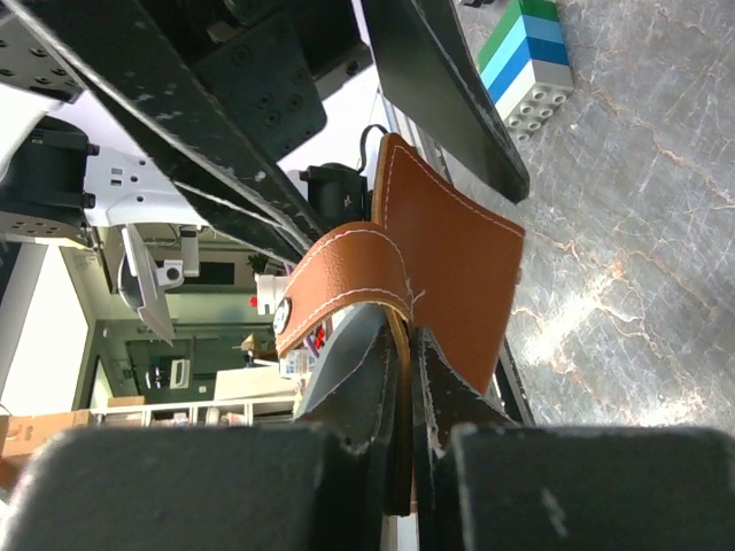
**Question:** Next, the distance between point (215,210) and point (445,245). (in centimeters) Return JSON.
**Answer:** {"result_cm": 8.2}

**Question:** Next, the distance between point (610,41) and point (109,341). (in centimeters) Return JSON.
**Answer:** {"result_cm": 507.6}

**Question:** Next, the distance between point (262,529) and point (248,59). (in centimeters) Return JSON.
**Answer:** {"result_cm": 15.5}

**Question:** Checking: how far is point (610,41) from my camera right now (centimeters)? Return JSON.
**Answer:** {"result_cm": 29.4}

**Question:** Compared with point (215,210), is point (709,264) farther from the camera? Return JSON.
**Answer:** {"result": true}

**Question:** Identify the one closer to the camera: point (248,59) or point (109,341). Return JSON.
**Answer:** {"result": "point (248,59)"}

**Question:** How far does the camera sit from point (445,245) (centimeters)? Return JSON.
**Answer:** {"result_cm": 15.9}

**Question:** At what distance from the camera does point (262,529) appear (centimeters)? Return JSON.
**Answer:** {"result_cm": 3.1}

